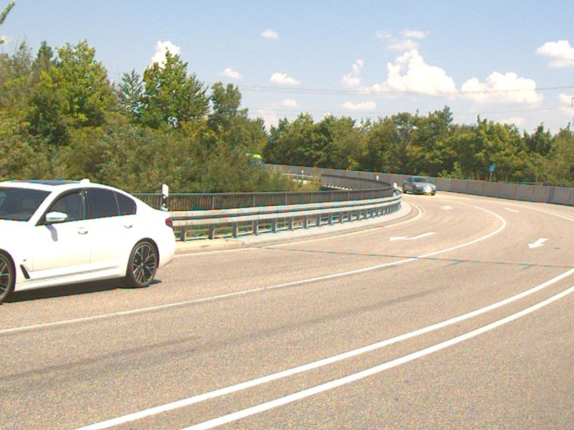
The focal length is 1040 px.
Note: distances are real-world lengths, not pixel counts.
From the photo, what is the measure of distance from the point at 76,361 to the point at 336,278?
898 centimetres

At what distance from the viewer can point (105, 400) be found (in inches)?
297

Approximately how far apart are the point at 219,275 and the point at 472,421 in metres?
10.9

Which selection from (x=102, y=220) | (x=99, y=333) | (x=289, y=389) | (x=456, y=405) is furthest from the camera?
(x=102, y=220)

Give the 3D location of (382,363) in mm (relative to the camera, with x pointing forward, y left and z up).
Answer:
(9421, -866, -1282)

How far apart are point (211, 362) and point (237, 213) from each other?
16.3 meters

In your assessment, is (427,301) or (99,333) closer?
(99,333)

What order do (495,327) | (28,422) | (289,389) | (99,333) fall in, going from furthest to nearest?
(495,327) → (99,333) → (289,389) → (28,422)

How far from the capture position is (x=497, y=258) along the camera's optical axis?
76.1ft

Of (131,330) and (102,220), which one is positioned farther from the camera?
(102,220)

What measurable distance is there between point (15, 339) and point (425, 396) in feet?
15.0

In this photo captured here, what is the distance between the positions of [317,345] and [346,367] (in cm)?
126

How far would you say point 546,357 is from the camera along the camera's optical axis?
32.5ft

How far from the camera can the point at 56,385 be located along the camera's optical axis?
809 cm

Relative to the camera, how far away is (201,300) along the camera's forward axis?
1415 centimetres

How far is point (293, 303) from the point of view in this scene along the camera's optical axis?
46.0 ft

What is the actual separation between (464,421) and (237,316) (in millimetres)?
5719

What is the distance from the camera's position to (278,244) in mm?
25484

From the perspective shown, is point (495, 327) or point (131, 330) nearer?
point (131, 330)

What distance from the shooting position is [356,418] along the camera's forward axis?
23.5ft

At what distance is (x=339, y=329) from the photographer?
11.7 m

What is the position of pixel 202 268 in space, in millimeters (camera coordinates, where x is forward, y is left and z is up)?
(18767, 1507, -919)

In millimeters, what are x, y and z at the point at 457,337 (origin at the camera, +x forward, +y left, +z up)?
(11058, -1819, -1249)
